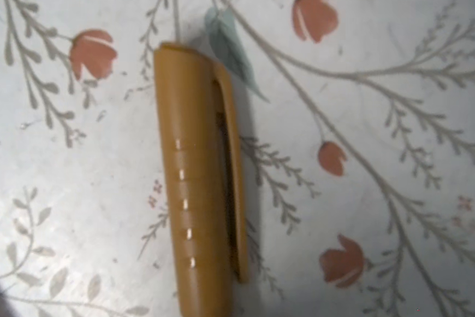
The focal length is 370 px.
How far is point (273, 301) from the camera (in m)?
0.093
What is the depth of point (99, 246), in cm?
9.5
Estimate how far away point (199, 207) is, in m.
0.081
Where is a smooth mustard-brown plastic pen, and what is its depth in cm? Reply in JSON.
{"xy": [191, 81], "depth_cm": 7.8}
